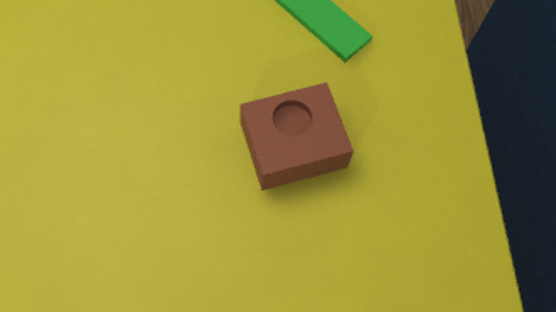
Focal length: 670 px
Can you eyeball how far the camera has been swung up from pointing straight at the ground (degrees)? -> Approx. 23°
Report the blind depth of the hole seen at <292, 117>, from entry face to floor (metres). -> Approx. 0.009 meters
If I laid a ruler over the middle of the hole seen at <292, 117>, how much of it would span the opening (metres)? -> Approx. 0.032 meters
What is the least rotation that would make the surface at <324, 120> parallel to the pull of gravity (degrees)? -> Approx. 90°
